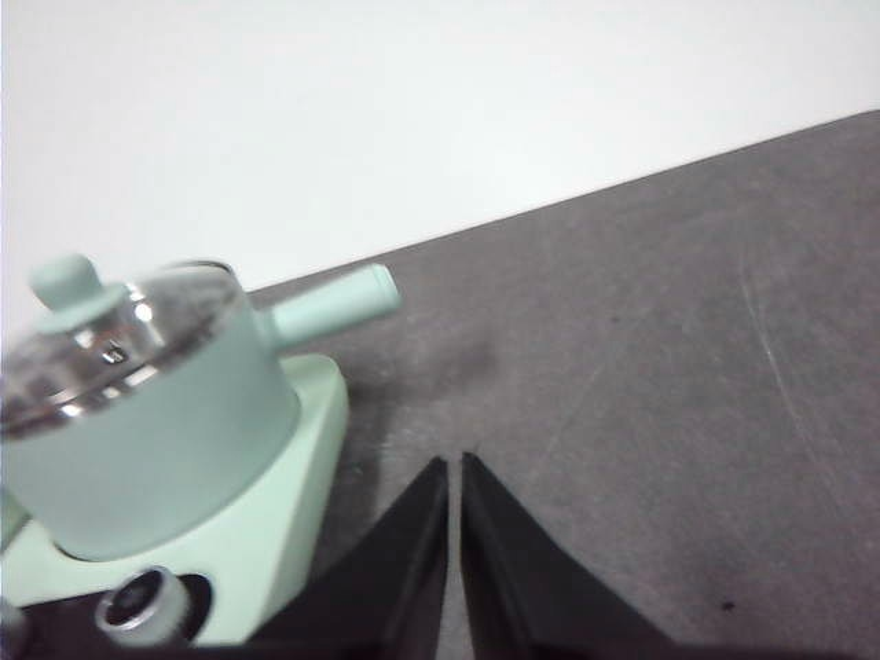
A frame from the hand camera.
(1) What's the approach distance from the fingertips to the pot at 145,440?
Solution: I'd say 0.151 m.
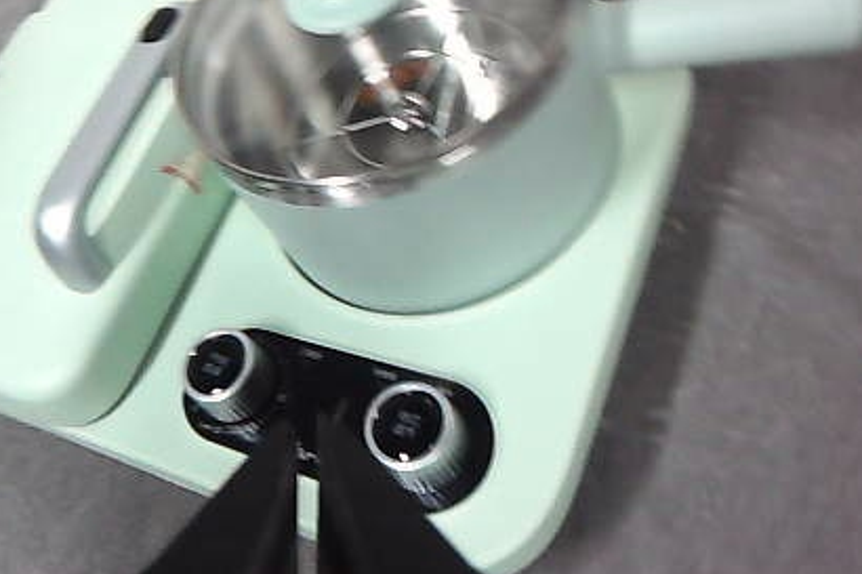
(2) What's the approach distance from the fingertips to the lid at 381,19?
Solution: I'd say 0.228 m.
